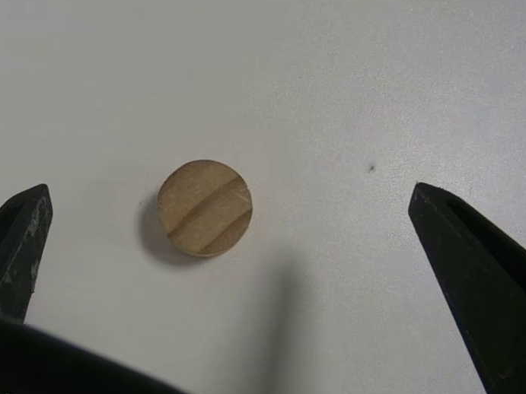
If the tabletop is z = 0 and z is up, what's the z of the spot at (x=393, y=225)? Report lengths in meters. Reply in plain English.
The spot at (x=393, y=225) is 0.000 m above the tabletop.

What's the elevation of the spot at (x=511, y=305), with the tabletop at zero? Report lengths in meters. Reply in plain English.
Measured up from the tabletop, the spot at (x=511, y=305) is at 0.095 m.

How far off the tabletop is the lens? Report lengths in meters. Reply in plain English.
The lens's height over the tabletop is 0.182 m.

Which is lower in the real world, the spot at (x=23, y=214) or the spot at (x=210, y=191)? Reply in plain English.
The one that's lower is the spot at (x=210, y=191).

